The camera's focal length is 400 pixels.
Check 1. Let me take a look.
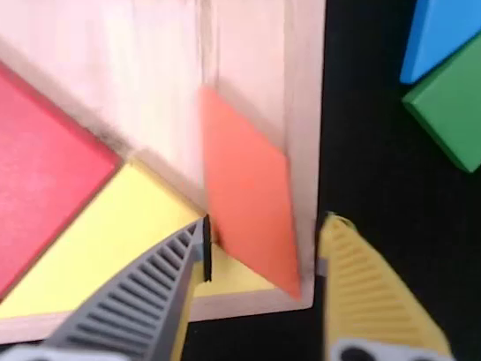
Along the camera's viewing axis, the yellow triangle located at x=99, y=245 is 0.129 m out.
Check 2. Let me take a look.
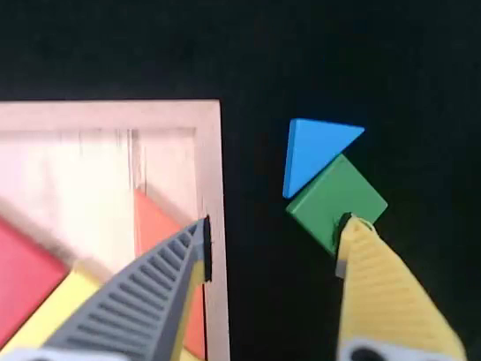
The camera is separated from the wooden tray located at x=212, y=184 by 0.166 m.
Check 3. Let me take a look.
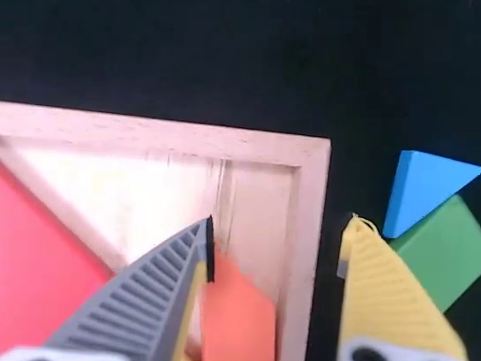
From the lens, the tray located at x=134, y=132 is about 0.124 m away.
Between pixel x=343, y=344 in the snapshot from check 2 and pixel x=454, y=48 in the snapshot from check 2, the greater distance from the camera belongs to pixel x=454, y=48 in the snapshot from check 2.
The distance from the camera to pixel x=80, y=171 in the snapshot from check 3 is 0.123 m.
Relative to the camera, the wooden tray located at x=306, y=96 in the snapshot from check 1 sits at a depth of 0.125 m.
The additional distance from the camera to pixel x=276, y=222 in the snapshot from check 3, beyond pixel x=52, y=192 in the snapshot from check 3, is 0.021 m.
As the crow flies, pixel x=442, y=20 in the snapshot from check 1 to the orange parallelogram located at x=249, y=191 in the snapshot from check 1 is 0.079 m.
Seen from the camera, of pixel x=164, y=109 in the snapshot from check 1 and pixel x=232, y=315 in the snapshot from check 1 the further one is pixel x=232, y=315 in the snapshot from check 1.
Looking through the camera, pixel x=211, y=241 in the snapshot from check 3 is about 0.124 m away.
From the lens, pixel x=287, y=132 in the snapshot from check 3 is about 0.141 m away.
